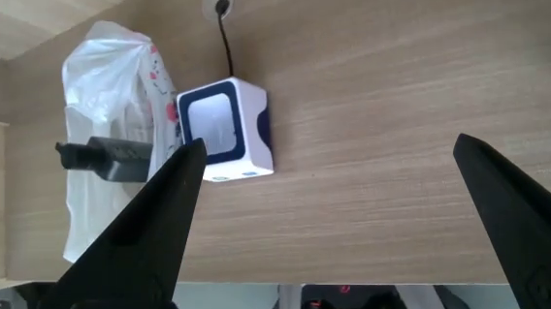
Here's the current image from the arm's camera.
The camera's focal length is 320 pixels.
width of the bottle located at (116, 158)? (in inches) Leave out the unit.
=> 2.1
